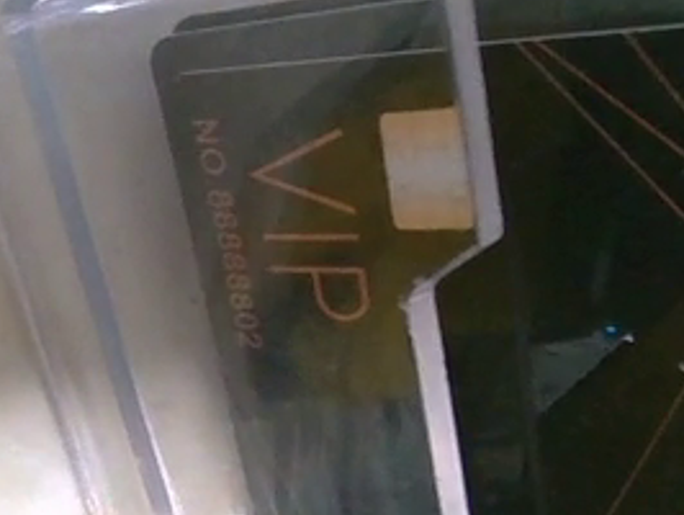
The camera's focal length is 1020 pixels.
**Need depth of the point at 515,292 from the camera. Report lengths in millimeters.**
91 mm

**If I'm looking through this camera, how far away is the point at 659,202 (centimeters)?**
8.3 cm

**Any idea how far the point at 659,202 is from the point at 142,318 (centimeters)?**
5.5 cm

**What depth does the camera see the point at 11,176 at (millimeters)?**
97 mm

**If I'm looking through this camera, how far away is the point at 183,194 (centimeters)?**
10.2 cm

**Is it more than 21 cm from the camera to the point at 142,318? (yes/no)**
No

